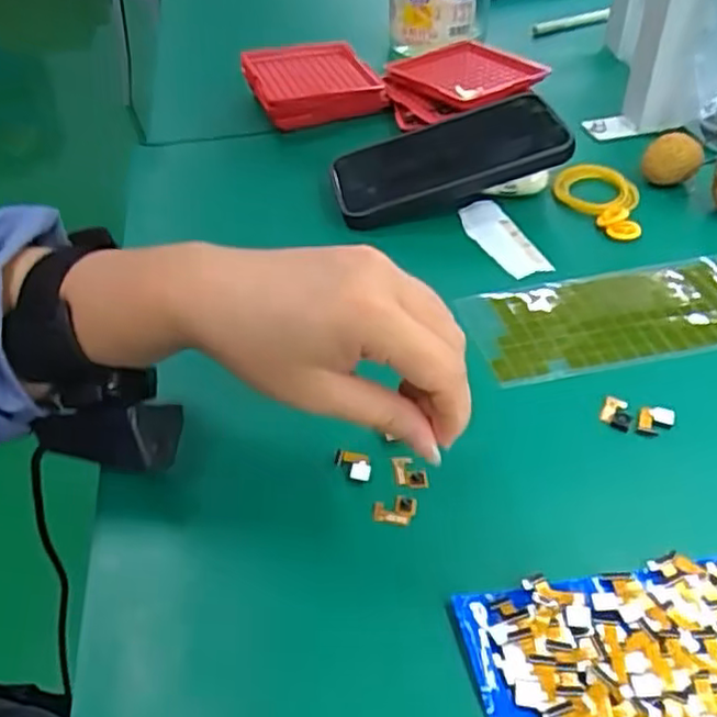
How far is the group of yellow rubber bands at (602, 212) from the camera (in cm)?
50.0
